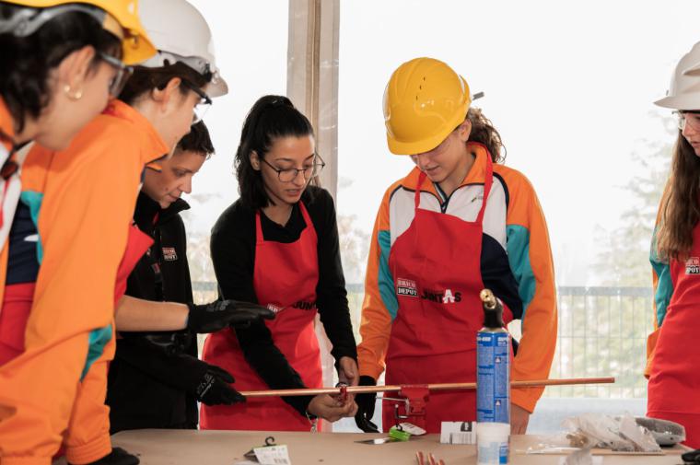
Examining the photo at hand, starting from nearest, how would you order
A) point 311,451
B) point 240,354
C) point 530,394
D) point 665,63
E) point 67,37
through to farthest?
point 67,37 → point 311,451 → point 530,394 → point 240,354 → point 665,63

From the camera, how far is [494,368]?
59.9 inches

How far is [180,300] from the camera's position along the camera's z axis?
232 cm

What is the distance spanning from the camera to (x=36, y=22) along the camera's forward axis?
104 cm

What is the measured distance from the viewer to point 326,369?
3.19m

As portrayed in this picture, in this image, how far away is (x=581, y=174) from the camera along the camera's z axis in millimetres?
3209

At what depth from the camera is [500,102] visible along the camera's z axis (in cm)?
320

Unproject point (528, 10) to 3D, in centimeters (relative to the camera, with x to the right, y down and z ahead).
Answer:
(71, -89, 319)

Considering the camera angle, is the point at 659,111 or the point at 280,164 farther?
the point at 659,111

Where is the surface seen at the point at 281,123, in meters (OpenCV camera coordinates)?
(-0.20, -0.32, 2.38)

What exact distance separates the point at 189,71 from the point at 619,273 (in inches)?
88.2

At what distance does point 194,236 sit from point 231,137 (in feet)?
1.42

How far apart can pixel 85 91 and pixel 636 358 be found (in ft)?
9.11

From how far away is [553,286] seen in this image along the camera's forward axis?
2.13 m

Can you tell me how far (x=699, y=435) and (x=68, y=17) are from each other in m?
1.94

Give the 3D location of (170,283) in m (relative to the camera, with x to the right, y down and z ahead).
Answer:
(-0.51, 0.14, 2.26)

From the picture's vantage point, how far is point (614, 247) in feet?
10.6

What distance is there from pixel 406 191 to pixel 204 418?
920 mm

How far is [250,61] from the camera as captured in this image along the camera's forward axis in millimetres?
3205

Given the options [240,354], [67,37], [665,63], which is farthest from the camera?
[665,63]

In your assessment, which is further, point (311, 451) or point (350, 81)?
point (350, 81)

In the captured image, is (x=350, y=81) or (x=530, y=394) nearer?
(x=530, y=394)

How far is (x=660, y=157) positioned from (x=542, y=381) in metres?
1.65
